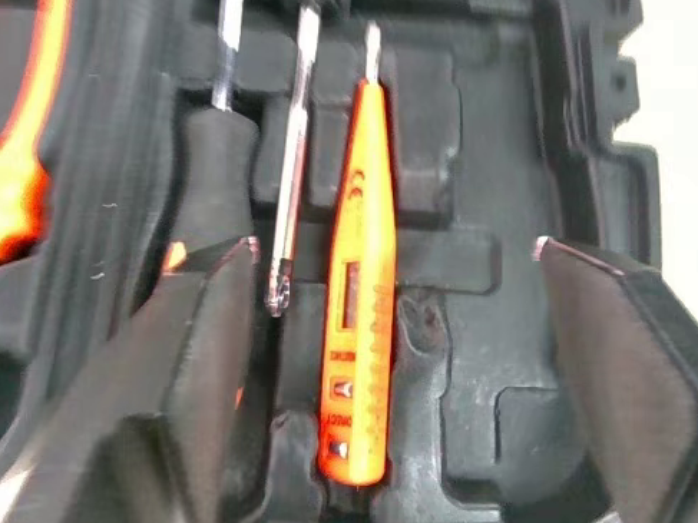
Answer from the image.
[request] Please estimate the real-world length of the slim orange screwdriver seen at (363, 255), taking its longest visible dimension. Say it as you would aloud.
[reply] Thirteen centimetres.
